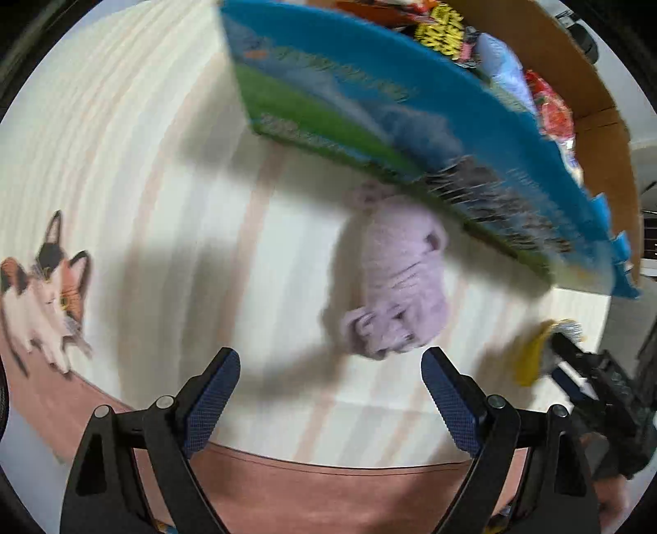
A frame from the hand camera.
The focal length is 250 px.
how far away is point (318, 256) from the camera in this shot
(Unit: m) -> 0.146 meters
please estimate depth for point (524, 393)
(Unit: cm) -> 19.4 centimeters
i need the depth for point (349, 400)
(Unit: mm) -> 158 millimeters
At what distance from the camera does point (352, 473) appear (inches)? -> 6.6 inches
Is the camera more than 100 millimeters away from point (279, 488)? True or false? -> true
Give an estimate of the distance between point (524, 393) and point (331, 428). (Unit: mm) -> 216 millimeters
